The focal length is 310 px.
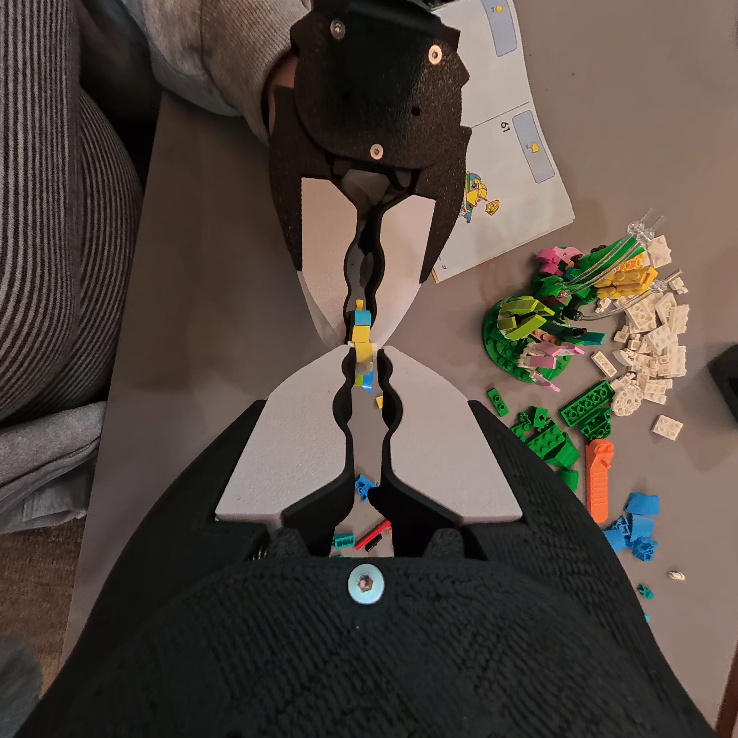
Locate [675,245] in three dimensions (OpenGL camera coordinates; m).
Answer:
(0.260, 0.105, -0.263)

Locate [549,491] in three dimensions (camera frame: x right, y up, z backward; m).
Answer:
(0.040, -0.027, -0.069)

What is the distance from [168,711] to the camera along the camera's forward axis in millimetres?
38

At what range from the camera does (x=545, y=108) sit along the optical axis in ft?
0.807

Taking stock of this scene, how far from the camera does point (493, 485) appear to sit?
7.0 cm

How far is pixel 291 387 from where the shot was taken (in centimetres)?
10.1

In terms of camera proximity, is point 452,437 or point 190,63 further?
point 190,63

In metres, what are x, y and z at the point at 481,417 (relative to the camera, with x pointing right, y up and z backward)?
(0.033, -0.014, -0.089)

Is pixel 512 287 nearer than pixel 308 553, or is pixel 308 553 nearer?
pixel 308 553

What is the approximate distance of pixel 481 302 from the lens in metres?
0.251

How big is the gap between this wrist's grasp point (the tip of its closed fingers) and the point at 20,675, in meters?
0.223

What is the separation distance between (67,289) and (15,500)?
0.131 meters

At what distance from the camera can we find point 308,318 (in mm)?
240

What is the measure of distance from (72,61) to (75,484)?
27.4 cm

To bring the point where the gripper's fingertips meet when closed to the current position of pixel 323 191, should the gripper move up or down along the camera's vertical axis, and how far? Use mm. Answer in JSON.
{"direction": "up", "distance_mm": 73}

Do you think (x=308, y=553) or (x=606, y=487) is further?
(x=606, y=487)

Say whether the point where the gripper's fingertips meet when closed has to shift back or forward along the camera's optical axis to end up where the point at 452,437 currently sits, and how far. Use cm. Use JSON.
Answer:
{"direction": "back", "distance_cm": 6.2}

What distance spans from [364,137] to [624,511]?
1.141 ft

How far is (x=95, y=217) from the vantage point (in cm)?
20.4

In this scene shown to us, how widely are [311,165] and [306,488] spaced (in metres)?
0.135

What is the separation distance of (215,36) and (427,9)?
0.402 feet

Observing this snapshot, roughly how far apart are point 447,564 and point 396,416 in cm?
4.5

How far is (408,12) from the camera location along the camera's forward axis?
12.0cm

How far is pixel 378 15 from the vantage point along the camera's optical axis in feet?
0.392

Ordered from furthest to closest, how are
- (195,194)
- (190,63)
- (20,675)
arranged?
(195,194) > (190,63) > (20,675)

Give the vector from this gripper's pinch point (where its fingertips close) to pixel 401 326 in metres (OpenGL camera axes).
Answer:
(0.026, 0.025, -0.102)

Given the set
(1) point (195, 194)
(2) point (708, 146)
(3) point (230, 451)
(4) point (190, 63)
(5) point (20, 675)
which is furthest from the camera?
(2) point (708, 146)
